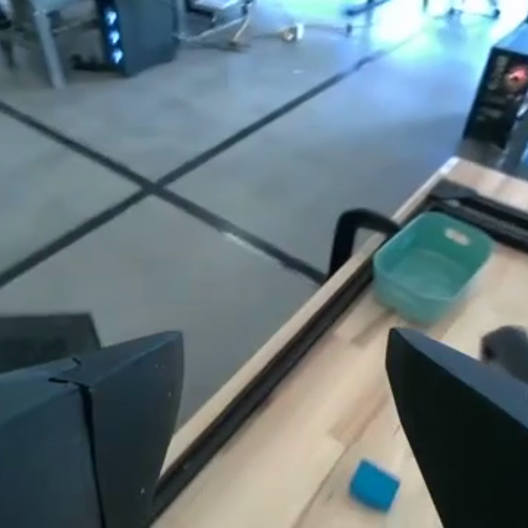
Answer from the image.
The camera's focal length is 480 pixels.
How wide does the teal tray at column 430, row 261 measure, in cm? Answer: Probably around 11.8 centimetres.
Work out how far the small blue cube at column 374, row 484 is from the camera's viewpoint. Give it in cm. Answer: About 42.8 centimetres from the camera.
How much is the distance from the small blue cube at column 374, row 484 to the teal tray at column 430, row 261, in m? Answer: Looks like 0.343 metres.
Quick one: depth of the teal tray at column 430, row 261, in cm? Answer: I'd say 66.3 centimetres.
